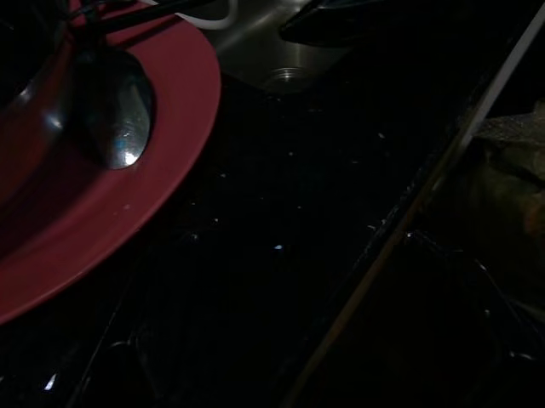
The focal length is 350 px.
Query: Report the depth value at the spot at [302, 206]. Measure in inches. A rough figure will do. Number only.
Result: 5
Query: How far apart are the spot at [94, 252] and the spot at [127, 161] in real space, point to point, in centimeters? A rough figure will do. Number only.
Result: 5
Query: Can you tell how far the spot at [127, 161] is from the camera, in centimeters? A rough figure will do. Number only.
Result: 15
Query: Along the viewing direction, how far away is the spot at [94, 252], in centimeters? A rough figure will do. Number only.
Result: 11
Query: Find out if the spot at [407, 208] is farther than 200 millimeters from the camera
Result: No
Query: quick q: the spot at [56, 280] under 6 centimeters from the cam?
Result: No
